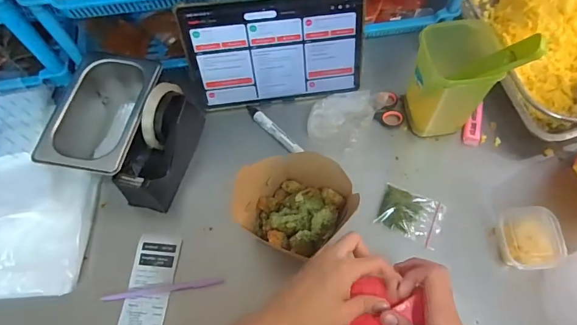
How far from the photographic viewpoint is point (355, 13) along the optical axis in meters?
0.56

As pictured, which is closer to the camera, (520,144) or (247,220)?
(247,220)

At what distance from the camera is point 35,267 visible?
541 mm

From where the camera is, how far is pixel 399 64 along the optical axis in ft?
2.33

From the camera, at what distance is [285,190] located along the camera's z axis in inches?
22.02

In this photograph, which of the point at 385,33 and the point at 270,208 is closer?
the point at 270,208

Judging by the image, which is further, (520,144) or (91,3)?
(520,144)

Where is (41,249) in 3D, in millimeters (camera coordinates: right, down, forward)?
(-318, 113, 548)

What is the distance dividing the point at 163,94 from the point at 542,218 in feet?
1.70

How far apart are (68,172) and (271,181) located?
0.28 m

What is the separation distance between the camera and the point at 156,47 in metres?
0.70

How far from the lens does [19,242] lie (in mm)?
552

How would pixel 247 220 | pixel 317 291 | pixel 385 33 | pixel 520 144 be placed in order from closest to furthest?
pixel 317 291 → pixel 247 220 → pixel 520 144 → pixel 385 33

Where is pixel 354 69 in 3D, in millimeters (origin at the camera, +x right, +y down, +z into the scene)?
(103, -145, 622)

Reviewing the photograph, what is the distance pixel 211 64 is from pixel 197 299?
32.4 centimetres

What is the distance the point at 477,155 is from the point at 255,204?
345mm

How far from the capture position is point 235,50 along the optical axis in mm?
586

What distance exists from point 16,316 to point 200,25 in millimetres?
466

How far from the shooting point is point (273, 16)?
55.5 centimetres

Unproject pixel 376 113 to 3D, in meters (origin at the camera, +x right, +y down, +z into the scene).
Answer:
(0.136, -0.076, 0.611)

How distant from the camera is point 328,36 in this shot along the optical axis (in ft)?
1.91

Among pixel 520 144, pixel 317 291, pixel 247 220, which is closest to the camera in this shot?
pixel 317 291

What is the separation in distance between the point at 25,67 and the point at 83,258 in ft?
1.10
